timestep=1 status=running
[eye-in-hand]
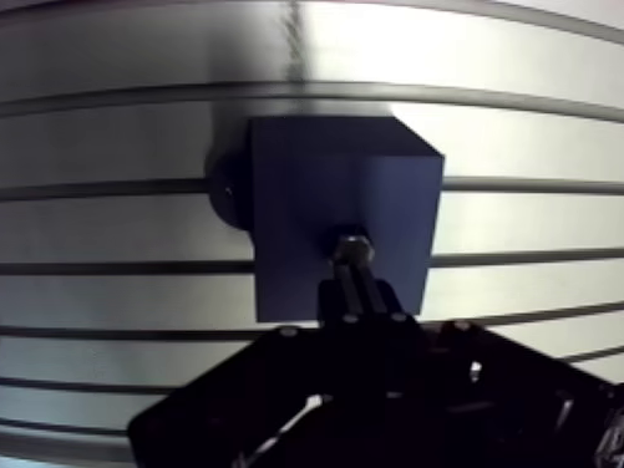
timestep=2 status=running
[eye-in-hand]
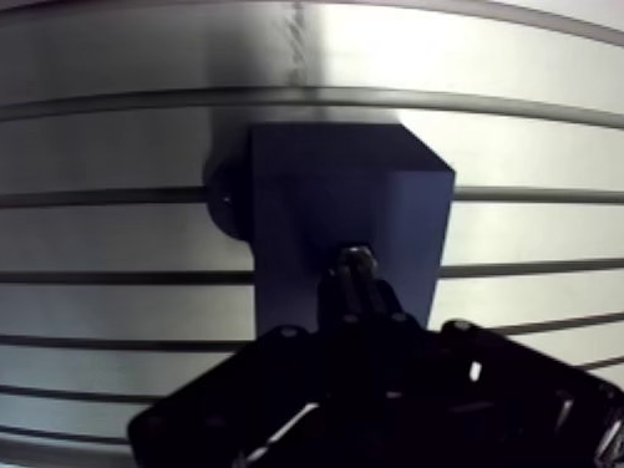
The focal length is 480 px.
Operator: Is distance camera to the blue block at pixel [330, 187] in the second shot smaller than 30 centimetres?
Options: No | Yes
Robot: Yes
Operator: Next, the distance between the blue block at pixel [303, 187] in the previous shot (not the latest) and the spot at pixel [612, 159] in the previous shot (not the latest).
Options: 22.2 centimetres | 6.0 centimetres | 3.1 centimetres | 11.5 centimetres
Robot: 22.2 centimetres
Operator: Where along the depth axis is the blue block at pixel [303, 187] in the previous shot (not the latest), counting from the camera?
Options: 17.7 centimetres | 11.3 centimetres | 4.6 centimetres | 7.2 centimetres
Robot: 17.7 centimetres
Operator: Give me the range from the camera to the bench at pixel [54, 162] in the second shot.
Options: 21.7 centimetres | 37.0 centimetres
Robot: 21.7 centimetres
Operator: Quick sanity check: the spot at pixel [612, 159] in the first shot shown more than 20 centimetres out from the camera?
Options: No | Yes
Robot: Yes
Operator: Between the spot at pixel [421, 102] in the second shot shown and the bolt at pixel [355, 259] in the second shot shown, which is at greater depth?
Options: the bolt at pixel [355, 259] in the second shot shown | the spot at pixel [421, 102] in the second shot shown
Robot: the spot at pixel [421, 102] in the second shot shown
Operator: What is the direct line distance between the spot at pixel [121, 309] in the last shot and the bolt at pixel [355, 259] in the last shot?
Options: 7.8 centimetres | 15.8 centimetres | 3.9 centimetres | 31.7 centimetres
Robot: 15.8 centimetres
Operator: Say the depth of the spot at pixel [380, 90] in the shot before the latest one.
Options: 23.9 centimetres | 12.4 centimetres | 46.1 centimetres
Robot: 23.9 centimetres
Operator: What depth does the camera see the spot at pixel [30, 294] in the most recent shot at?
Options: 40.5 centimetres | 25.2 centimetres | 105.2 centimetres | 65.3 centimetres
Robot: 25.2 centimetres
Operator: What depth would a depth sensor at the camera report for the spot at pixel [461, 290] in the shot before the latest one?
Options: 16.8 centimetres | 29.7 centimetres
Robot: 29.7 centimetres
